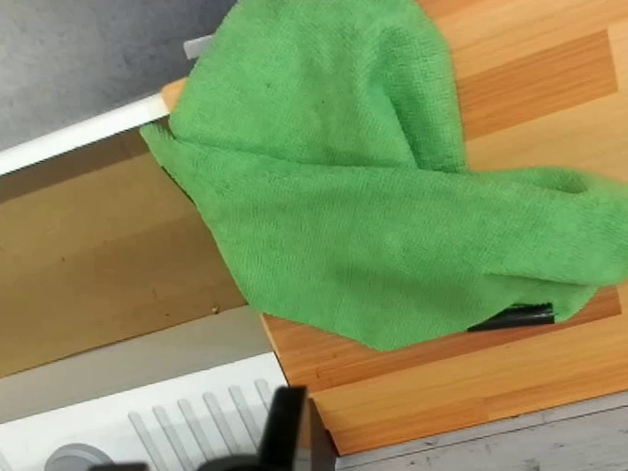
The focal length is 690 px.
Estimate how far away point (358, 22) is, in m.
0.334
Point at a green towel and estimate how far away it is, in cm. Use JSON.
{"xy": [384, 245], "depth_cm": 37.3}
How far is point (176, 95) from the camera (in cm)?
37.5
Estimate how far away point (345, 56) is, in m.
0.340
